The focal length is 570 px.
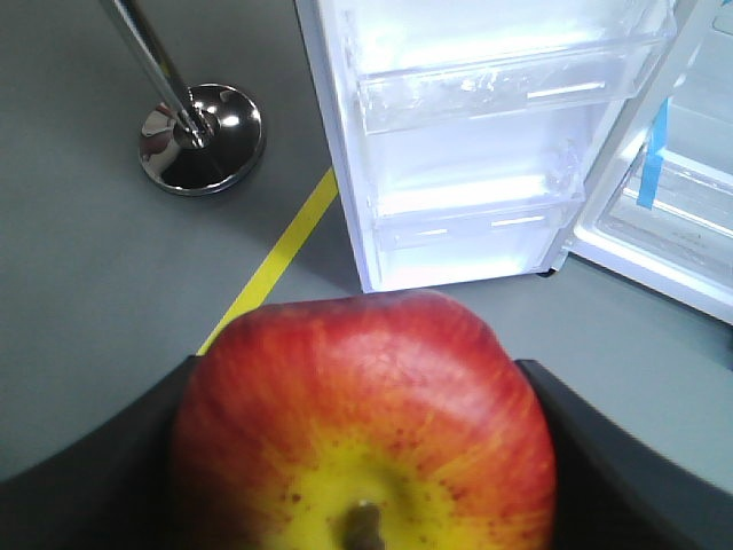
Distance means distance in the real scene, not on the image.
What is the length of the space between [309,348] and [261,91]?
146.8 cm

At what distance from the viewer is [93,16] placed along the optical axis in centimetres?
165.5

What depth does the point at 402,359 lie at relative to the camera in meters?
0.091

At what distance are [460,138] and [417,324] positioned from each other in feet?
2.062

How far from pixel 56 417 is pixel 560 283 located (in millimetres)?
1051

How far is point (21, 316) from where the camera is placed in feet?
4.086

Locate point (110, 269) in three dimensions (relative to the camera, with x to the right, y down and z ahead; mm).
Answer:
(-570, 33, 1276)

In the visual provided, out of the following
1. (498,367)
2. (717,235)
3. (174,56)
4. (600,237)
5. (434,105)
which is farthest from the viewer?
(174,56)

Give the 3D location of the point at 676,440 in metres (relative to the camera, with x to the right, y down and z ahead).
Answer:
(0.555, 0.332, 1.019)

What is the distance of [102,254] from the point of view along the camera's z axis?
1.296 metres

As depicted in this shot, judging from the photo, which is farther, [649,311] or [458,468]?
[649,311]

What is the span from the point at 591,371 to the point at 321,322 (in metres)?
1.102

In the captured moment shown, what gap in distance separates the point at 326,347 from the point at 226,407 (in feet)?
0.060

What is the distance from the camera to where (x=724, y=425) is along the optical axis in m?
1.024

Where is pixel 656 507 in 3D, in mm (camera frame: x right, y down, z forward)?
(36, 31, 70)

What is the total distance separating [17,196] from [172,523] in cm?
154.3

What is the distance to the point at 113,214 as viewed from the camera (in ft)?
4.397

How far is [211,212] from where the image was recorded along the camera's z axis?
4.323 feet

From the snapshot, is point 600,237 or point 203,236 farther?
point 203,236

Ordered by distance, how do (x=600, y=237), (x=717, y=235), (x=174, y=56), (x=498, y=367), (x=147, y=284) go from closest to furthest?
(x=498, y=367) → (x=717, y=235) → (x=600, y=237) → (x=147, y=284) → (x=174, y=56)

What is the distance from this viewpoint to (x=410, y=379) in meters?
0.090

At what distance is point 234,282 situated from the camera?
4.050 feet

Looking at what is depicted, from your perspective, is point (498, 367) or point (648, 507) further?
point (498, 367)
